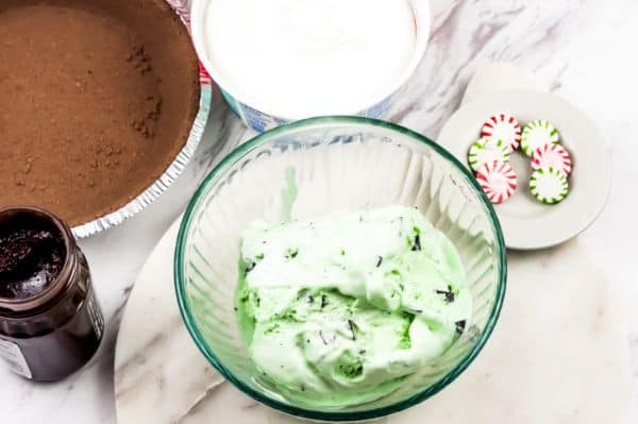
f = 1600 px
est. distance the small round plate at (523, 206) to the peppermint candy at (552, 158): 34 mm.
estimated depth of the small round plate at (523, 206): 982 mm.
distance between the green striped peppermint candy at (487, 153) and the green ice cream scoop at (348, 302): 176 mm.
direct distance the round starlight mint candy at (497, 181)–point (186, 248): 204 mm.
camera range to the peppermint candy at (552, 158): 980 mm.
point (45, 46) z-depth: 1024 mm.
